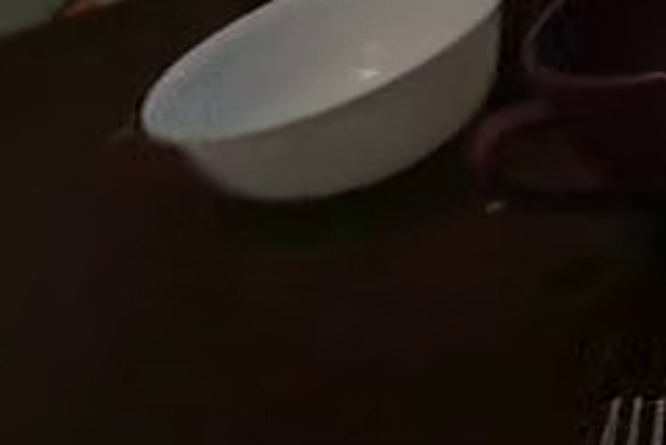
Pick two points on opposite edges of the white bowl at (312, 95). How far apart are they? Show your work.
Actual span: about 12.1 cm
Endpoints: (183, 151), (498, 16)
Span in pixels = sqrt((498 - 183)^2 + (151 - 16)^2) = 343 px
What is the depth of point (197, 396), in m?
0.35
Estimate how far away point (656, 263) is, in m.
0.31
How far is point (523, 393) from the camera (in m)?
0.29
